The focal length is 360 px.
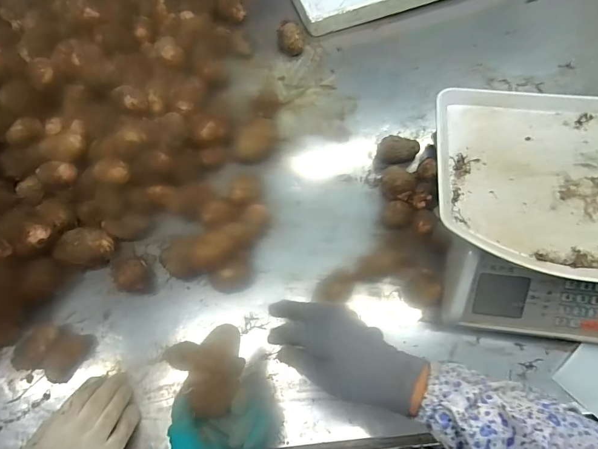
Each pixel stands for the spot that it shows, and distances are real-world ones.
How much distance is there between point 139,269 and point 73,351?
0.462 feet

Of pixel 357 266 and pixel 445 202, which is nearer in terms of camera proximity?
pixel 445 202

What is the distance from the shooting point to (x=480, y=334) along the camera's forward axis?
0.48 m

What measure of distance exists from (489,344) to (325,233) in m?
0.26

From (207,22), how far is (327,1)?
0.23 metres

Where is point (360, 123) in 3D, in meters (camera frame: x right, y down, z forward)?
(0.103, -0.169, 0.604)

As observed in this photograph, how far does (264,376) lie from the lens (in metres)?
0.46

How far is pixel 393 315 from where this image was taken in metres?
0.49

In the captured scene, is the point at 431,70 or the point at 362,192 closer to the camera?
the point at 362,192

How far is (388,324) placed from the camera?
0.49 metres

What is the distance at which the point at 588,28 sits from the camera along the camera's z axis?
2.292ft

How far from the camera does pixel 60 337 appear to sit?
47.4cm

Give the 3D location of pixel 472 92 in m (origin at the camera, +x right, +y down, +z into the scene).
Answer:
(0.223, -0.169, 0.468)

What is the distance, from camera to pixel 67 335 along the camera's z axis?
478 mm

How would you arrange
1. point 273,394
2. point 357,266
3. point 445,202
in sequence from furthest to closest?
point 357,266 → point 273,394 → point 445,202

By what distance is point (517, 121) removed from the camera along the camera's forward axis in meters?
0.46

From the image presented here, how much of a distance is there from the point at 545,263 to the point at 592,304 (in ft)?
0.37

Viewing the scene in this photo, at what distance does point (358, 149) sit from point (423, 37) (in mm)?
297

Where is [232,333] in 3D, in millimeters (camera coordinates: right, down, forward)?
(-64, 105, 343)

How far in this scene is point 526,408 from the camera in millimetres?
298

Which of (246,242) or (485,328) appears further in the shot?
(246,242)

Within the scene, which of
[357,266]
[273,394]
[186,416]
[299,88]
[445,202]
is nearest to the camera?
[186,416]

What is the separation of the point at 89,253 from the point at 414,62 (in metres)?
0.64
